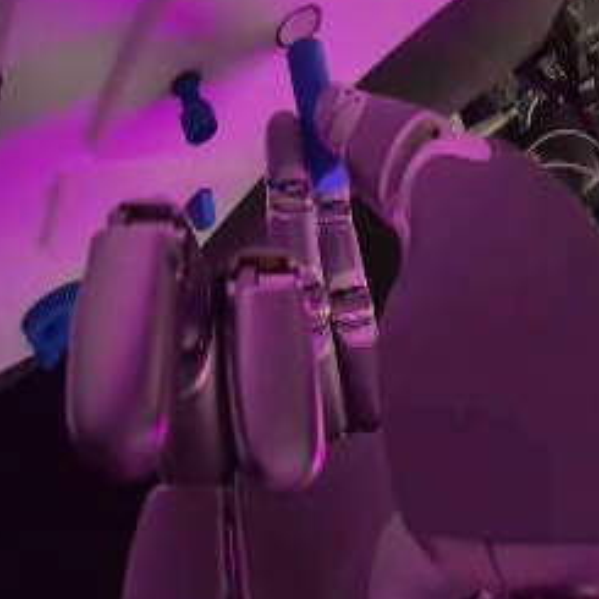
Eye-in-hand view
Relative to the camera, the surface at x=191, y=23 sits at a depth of 9.4 cm.
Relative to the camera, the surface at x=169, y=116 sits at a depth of 13.0 cm.
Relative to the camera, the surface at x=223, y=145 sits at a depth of 18.1 cm.
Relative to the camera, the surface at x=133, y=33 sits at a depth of 8.8 cm.
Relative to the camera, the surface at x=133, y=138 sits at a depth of 12.8 cm.
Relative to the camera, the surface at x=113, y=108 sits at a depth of 10.9 cm.
